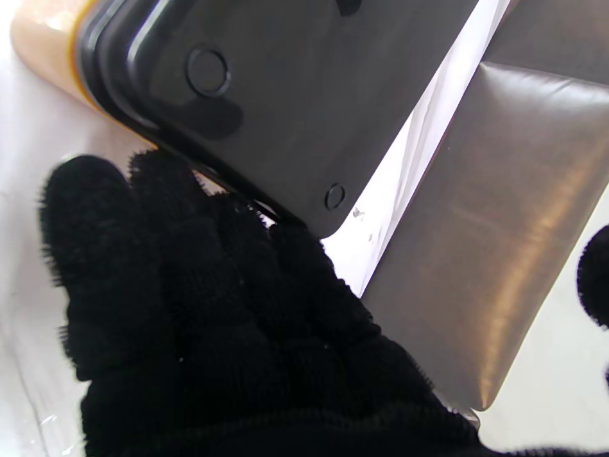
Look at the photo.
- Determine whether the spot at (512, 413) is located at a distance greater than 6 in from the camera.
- yes
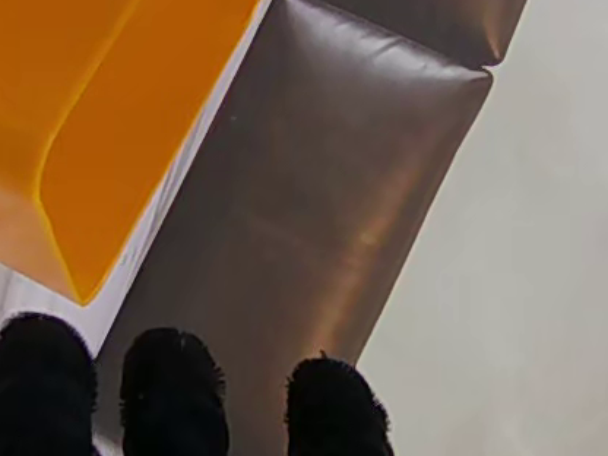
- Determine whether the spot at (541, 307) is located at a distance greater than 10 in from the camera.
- yes
